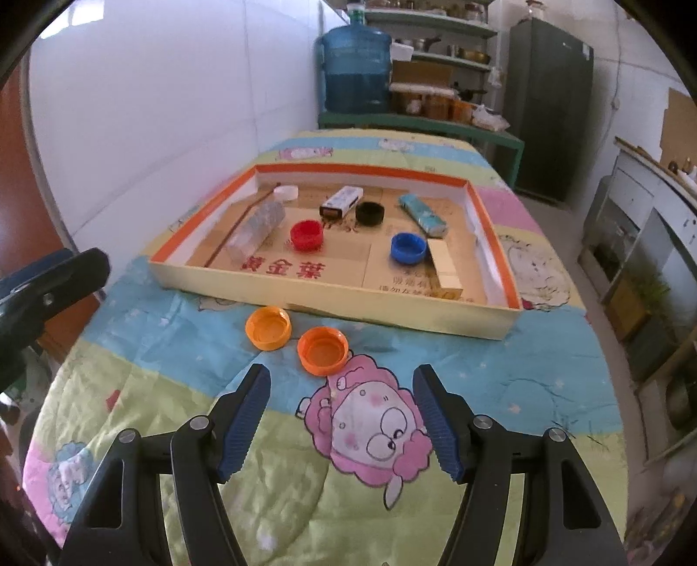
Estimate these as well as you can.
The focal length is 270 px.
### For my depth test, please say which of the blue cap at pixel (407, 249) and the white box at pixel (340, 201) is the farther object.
The white box.

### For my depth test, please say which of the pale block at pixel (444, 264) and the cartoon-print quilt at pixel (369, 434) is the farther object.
The pale block.

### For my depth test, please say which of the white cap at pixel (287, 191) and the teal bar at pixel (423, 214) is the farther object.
The white cap.

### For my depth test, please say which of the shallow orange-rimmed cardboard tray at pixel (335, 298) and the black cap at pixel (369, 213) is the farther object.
The black cap.

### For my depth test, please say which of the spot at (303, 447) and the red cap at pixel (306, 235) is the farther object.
The red cap at pixel (306, 235).

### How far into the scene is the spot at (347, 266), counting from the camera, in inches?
8.9 in.

